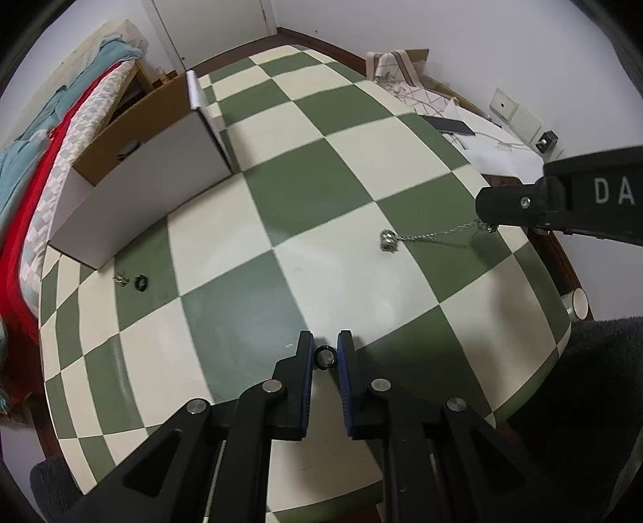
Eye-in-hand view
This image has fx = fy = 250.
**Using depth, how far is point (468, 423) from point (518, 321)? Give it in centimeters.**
11.3 centimeters.

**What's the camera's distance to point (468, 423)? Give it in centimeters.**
5.4 centimeters.

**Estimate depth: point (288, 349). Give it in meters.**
0.135 meters.

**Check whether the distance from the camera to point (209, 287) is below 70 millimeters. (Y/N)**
N.

